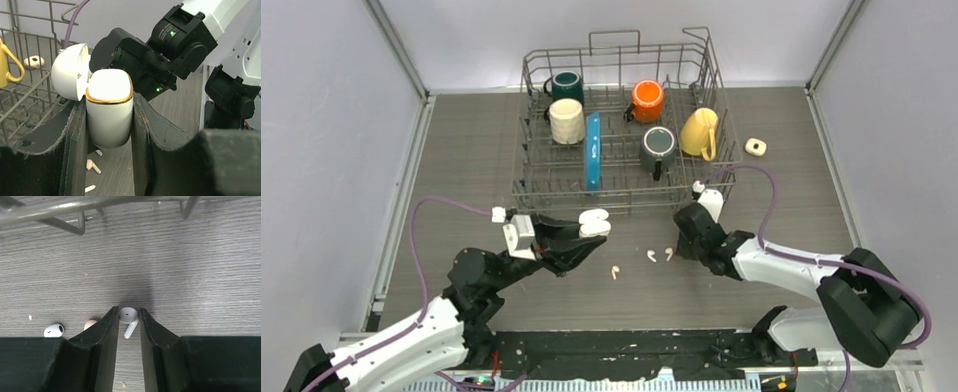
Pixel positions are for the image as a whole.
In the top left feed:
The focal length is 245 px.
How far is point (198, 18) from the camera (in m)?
0.32
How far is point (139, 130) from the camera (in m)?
0.10
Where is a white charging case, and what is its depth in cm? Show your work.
Position in the image: (109, 119)
Opposite edges: (109, 69), (109, 148)
Apparent span = 148 − 69 = 79 px
Physical span ≈ 3.8 cm
Distance = focal length × physical span ÷ apparent span = 245 × 3.8 ÷ 79 = 11.8 cm
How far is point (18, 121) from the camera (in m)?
0.49
